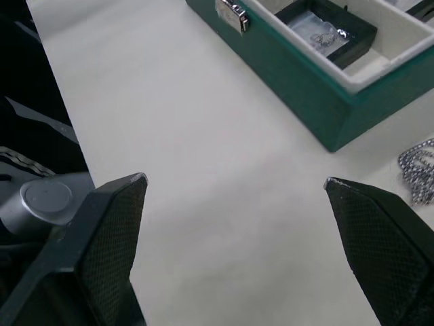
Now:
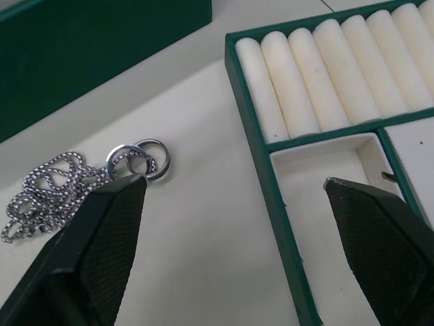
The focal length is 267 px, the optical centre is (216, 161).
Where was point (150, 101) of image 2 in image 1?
out of view
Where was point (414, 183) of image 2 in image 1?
out of view
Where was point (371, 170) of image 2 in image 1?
out of view
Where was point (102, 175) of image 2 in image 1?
out of view
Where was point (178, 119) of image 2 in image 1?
out of view
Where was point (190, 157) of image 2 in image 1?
out of view
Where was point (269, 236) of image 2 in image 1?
out of view
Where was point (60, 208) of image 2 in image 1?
out of view
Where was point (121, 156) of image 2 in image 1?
out of view
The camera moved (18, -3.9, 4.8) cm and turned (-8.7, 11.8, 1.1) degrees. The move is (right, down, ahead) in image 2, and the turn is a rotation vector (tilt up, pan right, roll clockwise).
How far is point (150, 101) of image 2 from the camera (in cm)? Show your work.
Match in image 1: out of view, so can't triangulate
Depth ≈ 14.6 cm
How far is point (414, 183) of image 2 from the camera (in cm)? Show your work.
Match in image 1: out of view, so can't triangulate
Depth ≈ 11.5 cm
